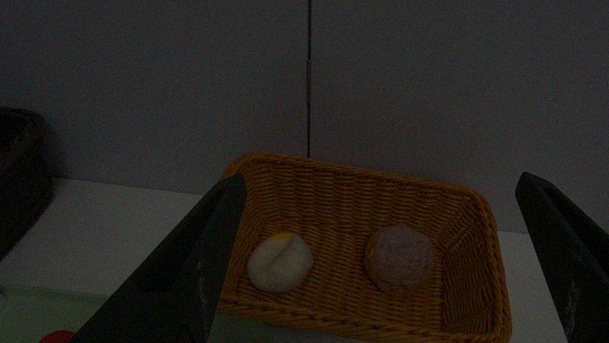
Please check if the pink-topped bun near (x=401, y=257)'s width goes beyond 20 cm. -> no
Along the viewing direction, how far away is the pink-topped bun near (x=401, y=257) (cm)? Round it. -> 36 cm
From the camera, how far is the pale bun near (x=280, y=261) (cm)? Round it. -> 36 cm
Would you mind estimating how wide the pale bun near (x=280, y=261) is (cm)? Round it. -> 7 cm
